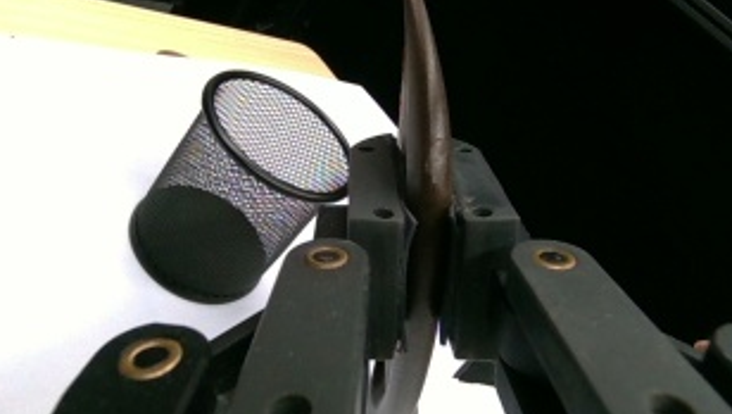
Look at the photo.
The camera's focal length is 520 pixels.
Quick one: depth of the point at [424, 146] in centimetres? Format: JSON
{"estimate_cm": 9.0}

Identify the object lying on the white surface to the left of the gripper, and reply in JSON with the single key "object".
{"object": "black mesh pen cup"}

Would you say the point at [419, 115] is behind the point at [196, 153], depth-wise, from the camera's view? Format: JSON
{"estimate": false}

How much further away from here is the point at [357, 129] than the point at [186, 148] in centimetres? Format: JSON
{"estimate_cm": 30.7}

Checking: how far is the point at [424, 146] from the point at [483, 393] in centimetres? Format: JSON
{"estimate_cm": 35.0}

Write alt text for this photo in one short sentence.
A black robotic gripper holds a thin, curved brown object beside a mesh cup on a white surface.

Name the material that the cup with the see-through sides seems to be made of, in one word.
Metal

